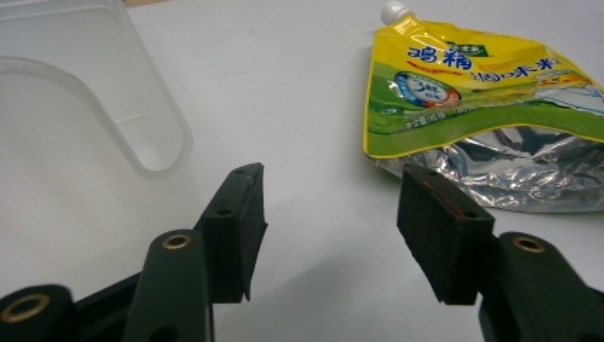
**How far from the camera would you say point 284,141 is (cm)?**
17.9

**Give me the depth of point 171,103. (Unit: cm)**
20.4

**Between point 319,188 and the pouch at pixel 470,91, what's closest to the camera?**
point 319,188

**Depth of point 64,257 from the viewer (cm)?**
12.9

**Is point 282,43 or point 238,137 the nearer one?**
point 238,137

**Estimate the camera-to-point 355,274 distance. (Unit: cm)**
12.4

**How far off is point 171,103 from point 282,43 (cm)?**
11.4

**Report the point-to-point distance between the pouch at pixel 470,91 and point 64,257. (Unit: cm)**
23.2

